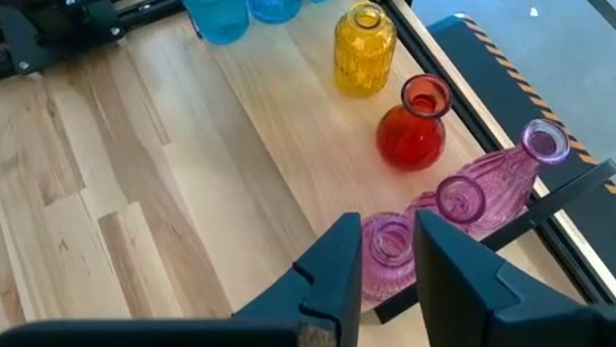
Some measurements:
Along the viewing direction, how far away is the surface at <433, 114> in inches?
13.4 inches
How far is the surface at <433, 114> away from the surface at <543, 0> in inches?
66.2 inches
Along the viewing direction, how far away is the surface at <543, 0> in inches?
63.8 inches
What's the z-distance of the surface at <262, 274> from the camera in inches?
17.4 inches
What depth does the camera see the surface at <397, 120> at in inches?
15.1 inches
